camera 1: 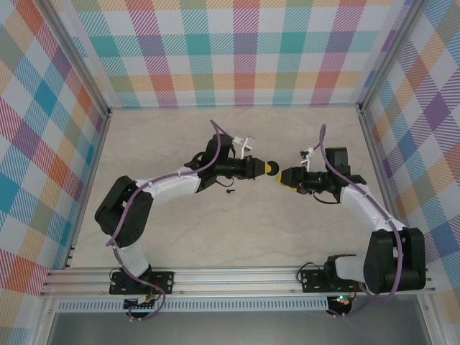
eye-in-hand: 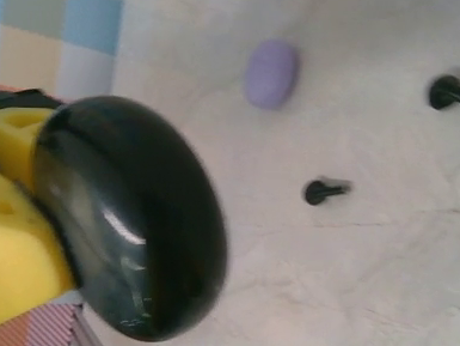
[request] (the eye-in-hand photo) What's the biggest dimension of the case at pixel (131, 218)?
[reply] 1.9 inches.
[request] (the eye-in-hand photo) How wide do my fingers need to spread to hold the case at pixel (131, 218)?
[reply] 1.2 inches.
